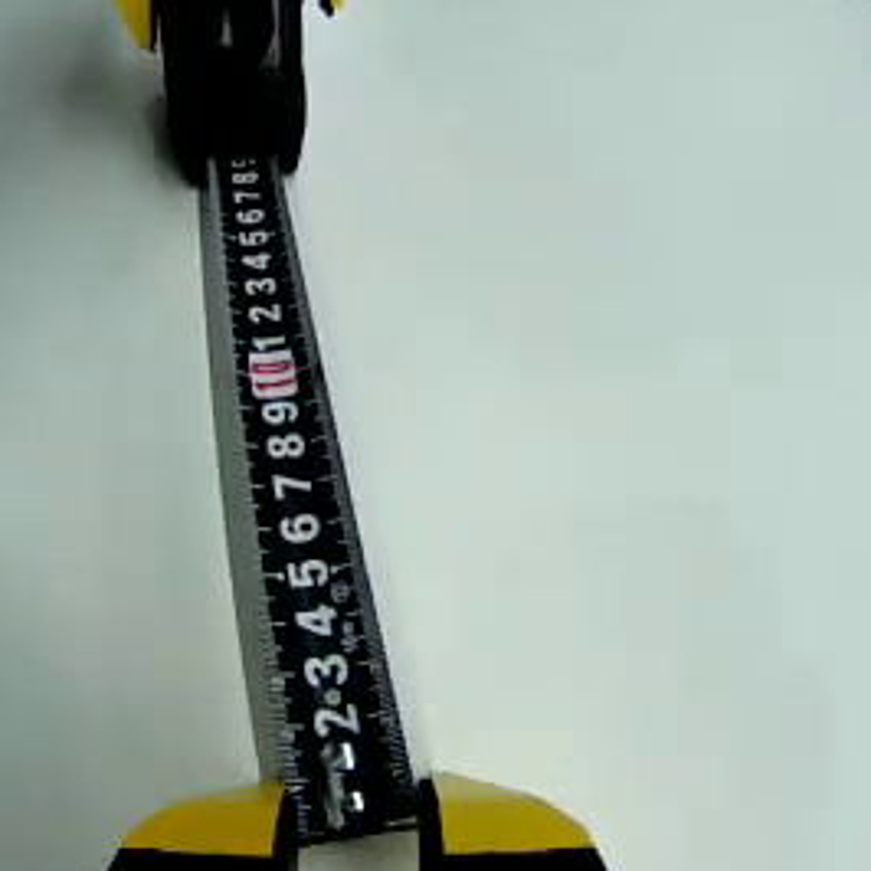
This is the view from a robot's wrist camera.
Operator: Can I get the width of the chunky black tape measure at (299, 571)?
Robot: 23 mm
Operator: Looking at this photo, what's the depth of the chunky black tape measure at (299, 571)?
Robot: 135 mm
